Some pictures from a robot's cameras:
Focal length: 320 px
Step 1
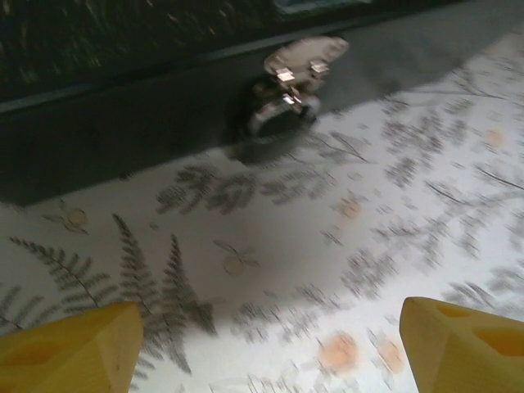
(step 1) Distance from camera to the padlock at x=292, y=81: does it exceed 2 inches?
Yes.
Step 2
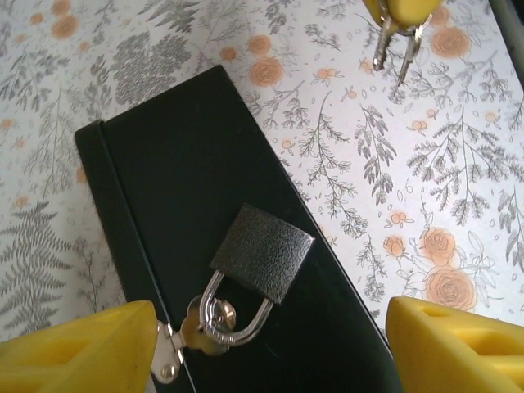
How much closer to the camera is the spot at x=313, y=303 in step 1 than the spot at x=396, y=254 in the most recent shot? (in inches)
5.3
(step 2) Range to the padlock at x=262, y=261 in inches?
4.6
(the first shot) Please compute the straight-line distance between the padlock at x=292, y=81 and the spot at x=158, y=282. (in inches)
4.1
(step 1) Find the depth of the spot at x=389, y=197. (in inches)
6.5
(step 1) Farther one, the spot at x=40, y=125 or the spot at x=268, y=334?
spot at x=268, y=334
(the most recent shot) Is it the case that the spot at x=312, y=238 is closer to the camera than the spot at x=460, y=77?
Yes.
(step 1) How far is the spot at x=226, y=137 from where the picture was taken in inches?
5.5
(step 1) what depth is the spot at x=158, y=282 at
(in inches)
5.7
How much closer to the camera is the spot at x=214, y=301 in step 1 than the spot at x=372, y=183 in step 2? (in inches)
6.5
